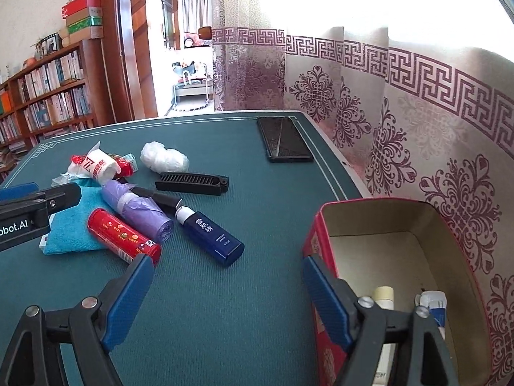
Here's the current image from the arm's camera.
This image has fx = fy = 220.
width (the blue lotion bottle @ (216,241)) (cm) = 2.9
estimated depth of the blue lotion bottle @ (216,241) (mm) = 220
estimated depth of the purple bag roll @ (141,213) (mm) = 236
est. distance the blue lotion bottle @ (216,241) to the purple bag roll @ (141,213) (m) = 0.090
